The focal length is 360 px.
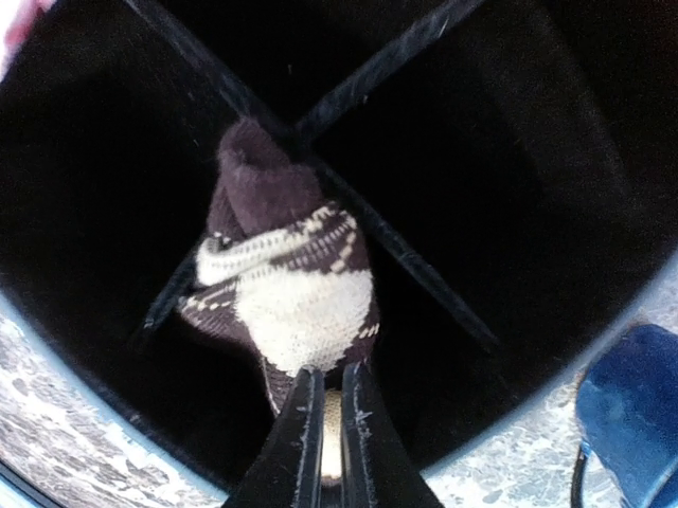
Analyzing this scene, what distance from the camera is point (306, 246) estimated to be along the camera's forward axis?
6.9 cm

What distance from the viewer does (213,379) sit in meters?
0.12

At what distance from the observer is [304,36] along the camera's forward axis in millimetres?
119

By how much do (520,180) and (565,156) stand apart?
0.03 metres

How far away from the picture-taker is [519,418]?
0.268 ft

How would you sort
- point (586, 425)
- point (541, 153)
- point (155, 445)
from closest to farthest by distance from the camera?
point (155, 445) → point (541, 153) → point (586, 425)

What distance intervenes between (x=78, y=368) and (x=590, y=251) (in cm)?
15.5

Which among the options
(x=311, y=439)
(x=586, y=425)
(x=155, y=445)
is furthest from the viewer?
(x=586, y=425)

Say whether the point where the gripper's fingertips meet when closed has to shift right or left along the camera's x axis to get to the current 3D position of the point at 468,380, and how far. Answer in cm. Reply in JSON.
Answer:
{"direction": "right", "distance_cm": 4.1}

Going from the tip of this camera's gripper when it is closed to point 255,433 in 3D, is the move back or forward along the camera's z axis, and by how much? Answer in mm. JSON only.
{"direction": "forward", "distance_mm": 32}

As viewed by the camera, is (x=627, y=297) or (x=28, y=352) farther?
(x=28, y=352)

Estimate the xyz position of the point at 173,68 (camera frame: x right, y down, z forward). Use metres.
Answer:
(-0.062, -0.075, 0.123)

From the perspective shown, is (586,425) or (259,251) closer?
(259,251)

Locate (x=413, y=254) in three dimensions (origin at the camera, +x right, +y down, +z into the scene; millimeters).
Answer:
(22, 0, 91)

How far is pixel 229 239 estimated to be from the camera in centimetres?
7.2

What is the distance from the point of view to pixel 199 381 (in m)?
0.11

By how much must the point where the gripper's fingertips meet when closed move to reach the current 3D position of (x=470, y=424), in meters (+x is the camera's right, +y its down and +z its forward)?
(0.038, 0.017, 0.007)

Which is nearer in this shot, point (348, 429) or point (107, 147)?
point (348, 429)

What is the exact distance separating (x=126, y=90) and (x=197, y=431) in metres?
0.13

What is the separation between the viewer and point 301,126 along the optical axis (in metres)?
0.08

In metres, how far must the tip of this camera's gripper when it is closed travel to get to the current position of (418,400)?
0.04

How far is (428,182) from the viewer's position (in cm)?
13.8

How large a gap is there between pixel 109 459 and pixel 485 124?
0.944 ft

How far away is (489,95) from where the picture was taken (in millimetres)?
126

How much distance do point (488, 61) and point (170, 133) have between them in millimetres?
126

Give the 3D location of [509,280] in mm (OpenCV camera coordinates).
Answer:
(65, 9, 119)

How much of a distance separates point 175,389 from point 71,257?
56 mm
